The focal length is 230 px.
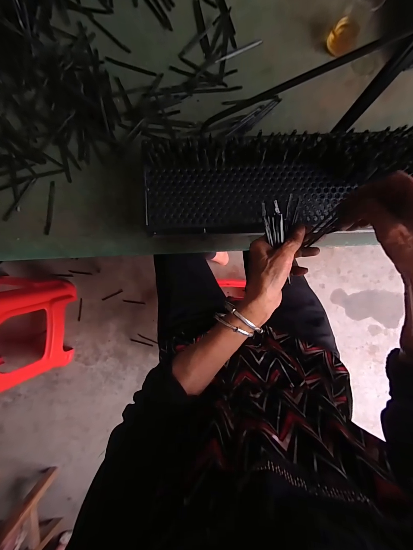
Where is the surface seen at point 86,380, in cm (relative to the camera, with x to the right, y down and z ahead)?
(-55.4, 48.9, 105.6)

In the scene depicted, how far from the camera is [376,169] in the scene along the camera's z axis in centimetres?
31.6

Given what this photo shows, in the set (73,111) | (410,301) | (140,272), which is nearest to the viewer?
(410,301)

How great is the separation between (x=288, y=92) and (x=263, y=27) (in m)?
0.13

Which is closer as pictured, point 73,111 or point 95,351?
point 73,111

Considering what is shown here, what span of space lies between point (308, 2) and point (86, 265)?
1.06 m

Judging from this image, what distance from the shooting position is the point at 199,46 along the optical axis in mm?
444

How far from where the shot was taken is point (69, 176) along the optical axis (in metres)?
0.45

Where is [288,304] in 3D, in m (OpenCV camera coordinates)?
(0.167, 0.061, 0.467)

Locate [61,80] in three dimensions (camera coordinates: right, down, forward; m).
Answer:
(-0.272, -0.365, 0.429)

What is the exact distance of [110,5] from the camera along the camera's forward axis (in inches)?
17.62

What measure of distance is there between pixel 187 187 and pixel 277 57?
301 mm

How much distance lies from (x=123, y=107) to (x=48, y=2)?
0.775 feet

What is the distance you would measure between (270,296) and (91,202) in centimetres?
38.1

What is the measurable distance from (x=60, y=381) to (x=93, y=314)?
35.2 centimetres

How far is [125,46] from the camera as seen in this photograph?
1.471 ft

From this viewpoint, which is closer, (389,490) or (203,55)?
(389,490)

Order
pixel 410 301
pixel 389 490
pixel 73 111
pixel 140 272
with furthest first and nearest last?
pixel 140 272 > pixel 73 111 > pixel 410 301 > pixel 389 490

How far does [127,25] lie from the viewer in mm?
448

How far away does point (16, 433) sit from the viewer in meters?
1.07

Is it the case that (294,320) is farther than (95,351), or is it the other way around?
(95,351)

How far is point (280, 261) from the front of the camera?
29.2cm

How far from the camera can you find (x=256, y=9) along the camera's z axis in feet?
1.45
